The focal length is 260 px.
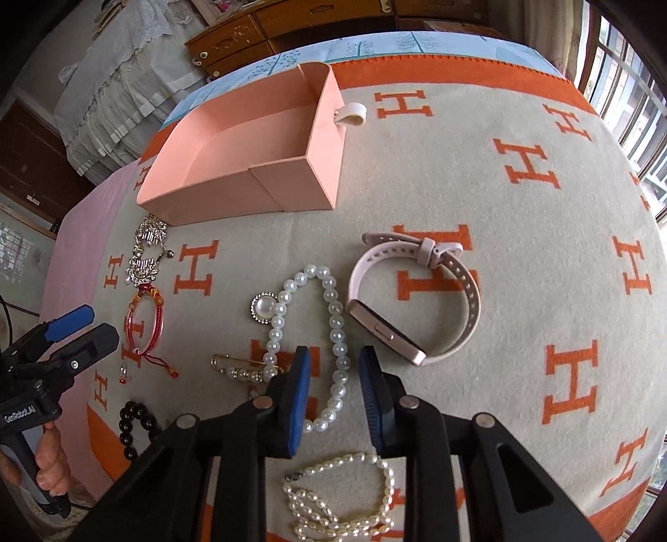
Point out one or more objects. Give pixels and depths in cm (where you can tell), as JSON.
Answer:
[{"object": "rice-pearl strand", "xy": [345, 500]}, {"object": "round-pearl bracelet", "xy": [337, 333]}, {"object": "pink watch", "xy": [412, 300], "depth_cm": 13.0}, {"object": "empty peach box", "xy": [249, 163]}]

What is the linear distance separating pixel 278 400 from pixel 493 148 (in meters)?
0.20

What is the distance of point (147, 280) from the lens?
196mm

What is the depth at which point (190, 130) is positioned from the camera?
0.21 meters

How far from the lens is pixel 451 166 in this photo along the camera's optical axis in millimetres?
145

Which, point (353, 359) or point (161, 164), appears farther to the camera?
point (161, 164)

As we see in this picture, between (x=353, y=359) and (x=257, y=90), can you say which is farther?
(x=257, y=90)

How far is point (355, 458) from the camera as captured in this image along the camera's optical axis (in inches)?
4.48

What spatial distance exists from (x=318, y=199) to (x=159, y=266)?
166 millimetres

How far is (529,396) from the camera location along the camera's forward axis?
0.320ft

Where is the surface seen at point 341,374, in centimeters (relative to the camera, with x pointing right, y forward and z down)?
(0.4, 12.8, 4.5)

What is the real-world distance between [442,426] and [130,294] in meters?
0.28

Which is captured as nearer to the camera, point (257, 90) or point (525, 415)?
point (525, 415)

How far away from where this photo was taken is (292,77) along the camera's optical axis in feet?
0.55

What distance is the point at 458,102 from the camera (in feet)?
0.52

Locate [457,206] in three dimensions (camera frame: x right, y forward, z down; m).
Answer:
(0.075, 0.137, -0.049)

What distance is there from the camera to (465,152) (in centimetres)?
14.5

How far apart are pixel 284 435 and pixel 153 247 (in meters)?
0.24
